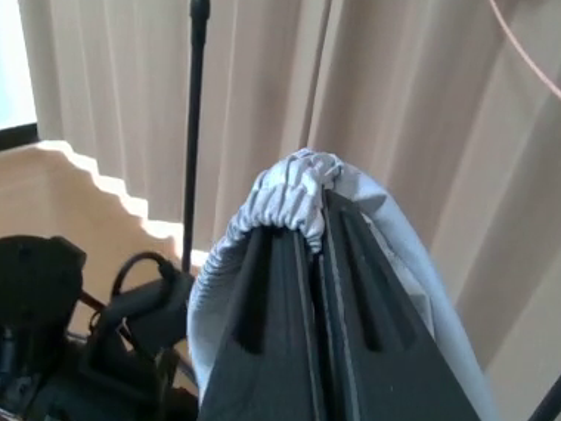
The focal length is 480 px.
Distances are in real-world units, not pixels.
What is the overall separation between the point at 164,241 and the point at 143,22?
613 millimetres

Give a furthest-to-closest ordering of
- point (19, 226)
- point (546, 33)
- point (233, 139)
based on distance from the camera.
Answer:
point (19, 226) > point (233, 139) > point (546, 33)

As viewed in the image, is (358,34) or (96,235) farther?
(96,235)

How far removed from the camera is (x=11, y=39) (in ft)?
5.69

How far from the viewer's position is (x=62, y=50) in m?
1.35

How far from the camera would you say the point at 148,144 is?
4.130ft

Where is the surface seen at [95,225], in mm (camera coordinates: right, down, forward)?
(-569, 45, 1441)

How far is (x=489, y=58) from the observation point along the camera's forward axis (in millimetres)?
661

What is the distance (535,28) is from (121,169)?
1.19 metres

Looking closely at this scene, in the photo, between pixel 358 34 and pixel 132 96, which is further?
pixel 132 96

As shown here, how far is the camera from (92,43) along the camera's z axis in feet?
4.16

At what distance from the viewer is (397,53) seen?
0.76 metres

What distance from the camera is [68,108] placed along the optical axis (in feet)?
4.83

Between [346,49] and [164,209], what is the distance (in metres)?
0.80

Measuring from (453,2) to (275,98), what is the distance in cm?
35.3

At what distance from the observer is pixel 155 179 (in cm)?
133.0

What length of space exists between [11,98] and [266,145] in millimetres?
1396

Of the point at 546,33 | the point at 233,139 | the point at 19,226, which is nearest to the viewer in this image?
the point at 546,33

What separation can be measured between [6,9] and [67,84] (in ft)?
1.77

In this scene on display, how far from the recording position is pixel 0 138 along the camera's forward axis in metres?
1.82

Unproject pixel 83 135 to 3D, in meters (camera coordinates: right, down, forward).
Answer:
(-0.622, -0.237, 1.486)

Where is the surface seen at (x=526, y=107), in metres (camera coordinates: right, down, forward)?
(0.343, -0.144, 0.671)
